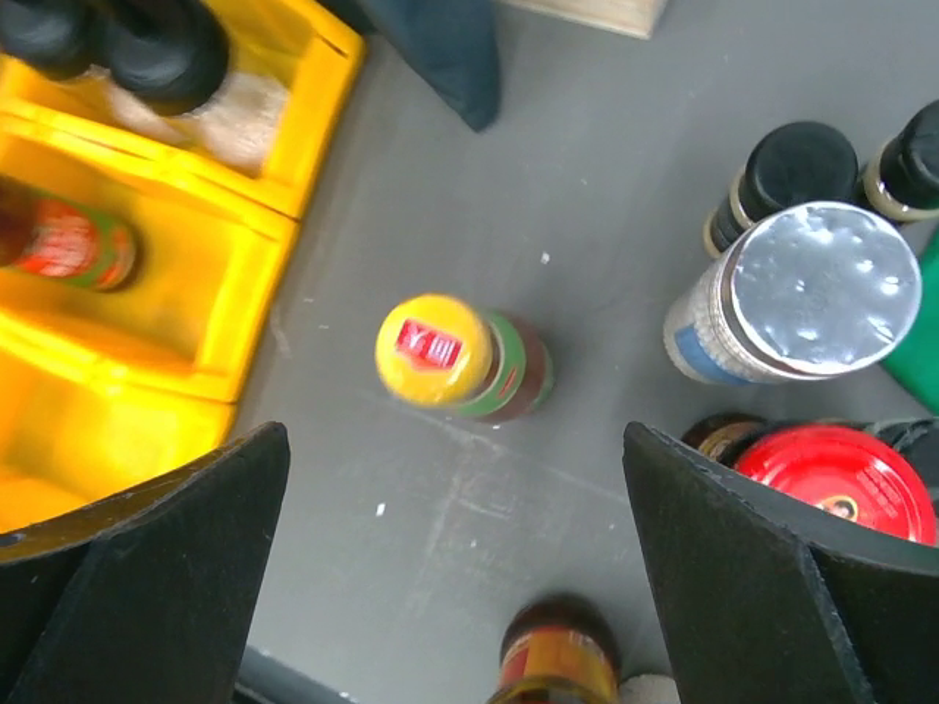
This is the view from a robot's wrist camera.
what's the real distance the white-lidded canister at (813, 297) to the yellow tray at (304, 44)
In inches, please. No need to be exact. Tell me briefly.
Straight line: 13in.
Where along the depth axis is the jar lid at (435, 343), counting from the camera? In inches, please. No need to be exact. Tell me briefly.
Around 6in.
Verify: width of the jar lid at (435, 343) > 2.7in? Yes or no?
No
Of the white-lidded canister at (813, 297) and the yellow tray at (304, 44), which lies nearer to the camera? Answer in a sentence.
The white-lidded canister is closer.
